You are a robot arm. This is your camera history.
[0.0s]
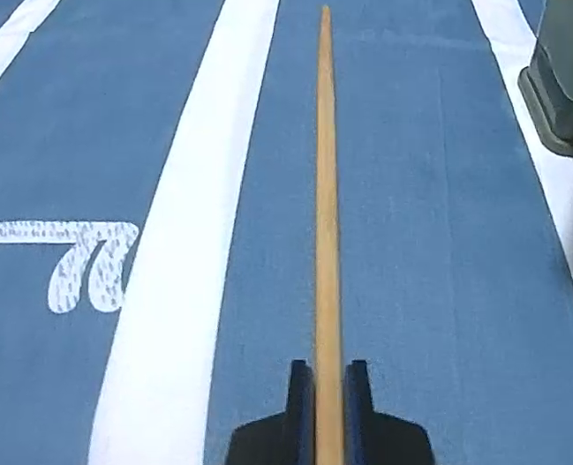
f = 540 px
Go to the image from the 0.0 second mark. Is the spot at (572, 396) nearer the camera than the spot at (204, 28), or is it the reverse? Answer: the spot at (572, 396)
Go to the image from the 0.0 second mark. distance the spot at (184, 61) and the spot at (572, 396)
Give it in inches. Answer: 7.9 inches
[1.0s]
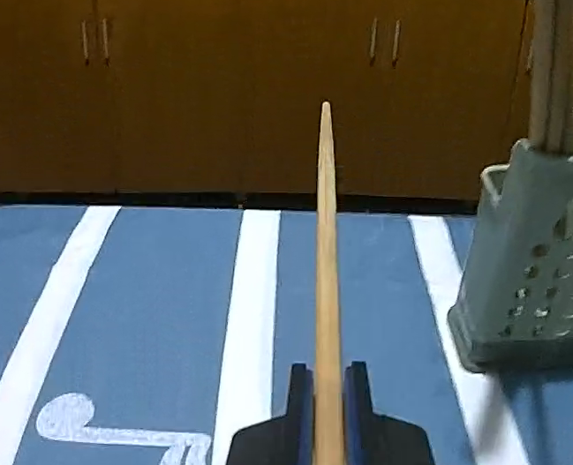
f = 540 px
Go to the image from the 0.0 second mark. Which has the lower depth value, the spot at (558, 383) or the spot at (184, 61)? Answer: the spot at (558, 383)
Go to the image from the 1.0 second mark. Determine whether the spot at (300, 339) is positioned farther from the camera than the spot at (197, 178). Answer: no
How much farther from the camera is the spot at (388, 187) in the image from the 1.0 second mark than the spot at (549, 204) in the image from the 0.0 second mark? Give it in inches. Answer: 56.6 inches
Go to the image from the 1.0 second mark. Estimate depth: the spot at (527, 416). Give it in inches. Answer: 10.6 inches
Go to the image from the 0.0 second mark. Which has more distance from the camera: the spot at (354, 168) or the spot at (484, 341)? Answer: the spot at (354, 168)
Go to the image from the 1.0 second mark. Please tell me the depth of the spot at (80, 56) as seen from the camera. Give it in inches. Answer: 54.1 inches
